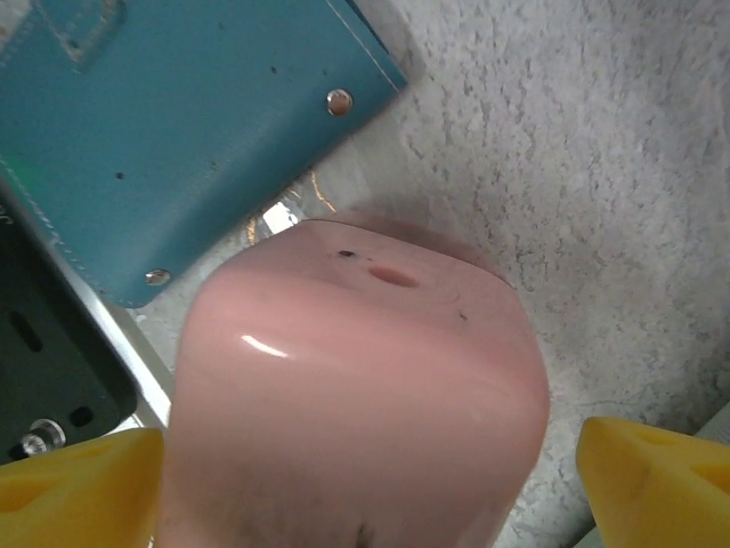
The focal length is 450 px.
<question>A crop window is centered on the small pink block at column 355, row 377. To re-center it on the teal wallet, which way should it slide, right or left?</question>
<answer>Left.</answer>
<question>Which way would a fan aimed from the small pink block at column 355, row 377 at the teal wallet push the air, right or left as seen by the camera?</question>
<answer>Left.</answer>
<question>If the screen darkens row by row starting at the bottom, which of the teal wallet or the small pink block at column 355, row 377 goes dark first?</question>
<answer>The small pink block.</answer>
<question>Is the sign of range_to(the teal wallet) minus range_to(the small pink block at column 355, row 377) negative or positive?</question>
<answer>Positive.</answer>
